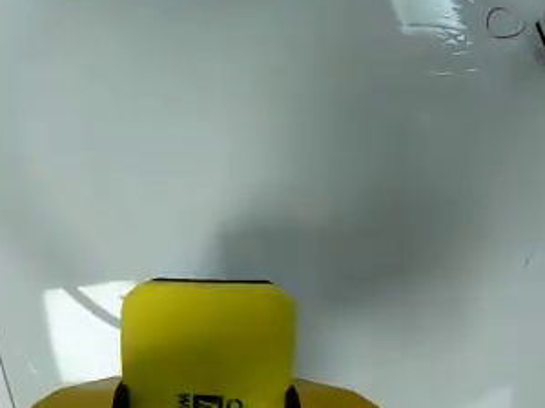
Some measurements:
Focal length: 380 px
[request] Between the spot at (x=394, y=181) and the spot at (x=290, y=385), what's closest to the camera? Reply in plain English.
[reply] That's the spot at (x=290, y=385).
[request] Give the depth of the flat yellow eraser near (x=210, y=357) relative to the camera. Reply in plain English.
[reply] It's roughly 93 millimetres from the lens.
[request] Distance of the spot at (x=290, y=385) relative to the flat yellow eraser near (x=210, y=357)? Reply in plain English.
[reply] My estimate is 24 millimetres.
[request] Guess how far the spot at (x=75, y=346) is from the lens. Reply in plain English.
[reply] Roughly 172 millimetres from the viewpoint.
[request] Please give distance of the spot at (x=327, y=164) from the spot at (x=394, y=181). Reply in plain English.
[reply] approx 39 millimetres
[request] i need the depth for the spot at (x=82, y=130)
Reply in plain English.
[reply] 182 millimetres, roughly.
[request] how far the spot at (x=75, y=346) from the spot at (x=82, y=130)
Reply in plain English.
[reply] The distance is about 116 millimetres.
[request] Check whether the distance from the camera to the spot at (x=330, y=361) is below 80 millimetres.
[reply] no
